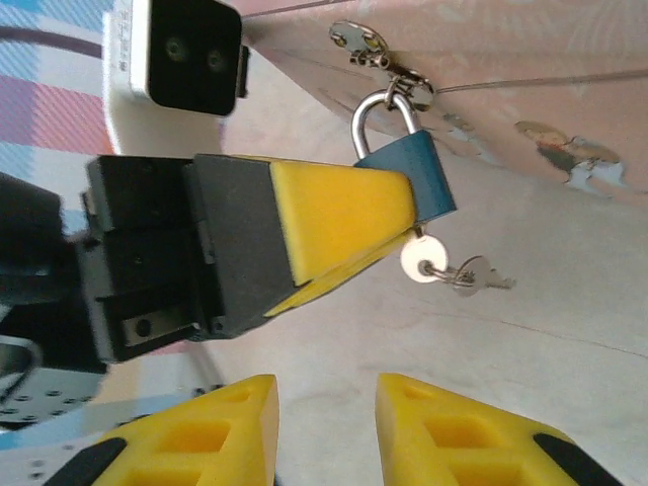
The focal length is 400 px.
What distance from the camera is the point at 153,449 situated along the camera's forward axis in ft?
0.204

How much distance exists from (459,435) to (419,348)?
0.188 metres

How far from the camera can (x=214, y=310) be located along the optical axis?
14.1 cm

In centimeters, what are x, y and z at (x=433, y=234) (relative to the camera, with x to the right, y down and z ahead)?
(7.2, -0.6, 25.0)

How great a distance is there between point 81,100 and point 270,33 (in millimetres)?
551

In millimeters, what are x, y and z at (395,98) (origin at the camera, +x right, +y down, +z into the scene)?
(23, -43, 118)

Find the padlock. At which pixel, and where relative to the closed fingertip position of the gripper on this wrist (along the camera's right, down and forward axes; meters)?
(412, 181), offset (0.025, -0.053, 0.019)

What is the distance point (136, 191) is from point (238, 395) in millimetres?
79

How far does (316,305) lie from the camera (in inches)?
14.19

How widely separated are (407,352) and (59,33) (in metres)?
0.622

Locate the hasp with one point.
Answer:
(367, 46)

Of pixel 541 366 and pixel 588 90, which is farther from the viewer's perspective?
pixel 541 366

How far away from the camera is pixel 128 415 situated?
2.393 ft

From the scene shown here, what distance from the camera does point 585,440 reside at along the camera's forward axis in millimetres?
170

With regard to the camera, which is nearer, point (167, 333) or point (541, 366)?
point (167, 333)

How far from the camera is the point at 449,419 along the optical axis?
71 millimetres

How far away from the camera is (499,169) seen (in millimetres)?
213

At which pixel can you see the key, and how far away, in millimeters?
[422, 258], 117 millimeters

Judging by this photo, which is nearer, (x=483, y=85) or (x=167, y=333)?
(x=483, y=85)

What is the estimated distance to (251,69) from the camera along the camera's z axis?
1.759ft
